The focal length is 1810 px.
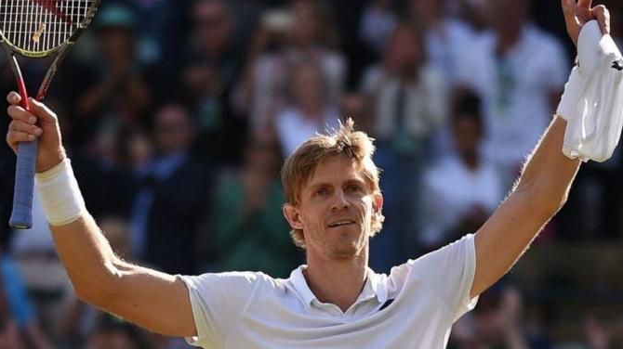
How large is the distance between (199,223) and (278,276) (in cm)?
83

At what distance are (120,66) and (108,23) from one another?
323 mm

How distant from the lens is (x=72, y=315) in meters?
11.3

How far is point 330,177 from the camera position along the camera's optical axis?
218 inches

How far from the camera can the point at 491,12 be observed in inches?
494

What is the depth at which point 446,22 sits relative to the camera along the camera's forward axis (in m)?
12.9

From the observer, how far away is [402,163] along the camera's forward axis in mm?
11537

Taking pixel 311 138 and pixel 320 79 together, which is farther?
pixel 320 79

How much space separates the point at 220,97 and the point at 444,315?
7.31 metres

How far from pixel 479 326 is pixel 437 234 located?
1.11m

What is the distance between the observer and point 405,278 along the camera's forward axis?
5608mm

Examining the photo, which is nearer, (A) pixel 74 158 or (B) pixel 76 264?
(B) pixel 76 264

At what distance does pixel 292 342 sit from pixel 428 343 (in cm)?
42

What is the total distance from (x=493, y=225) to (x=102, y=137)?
7295mm

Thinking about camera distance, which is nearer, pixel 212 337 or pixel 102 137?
pixel 212 337

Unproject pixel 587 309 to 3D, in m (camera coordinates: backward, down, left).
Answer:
(-12.14, 0.91, -1.85)

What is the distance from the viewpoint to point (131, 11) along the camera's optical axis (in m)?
13.3

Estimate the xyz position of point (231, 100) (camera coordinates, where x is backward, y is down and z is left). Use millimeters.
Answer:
(-12676, -517, 563)

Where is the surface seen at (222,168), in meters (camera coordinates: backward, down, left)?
(-12.23, -0.04, 0.60)

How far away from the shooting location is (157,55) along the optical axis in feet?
43.3

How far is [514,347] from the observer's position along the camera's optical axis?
10.3 m
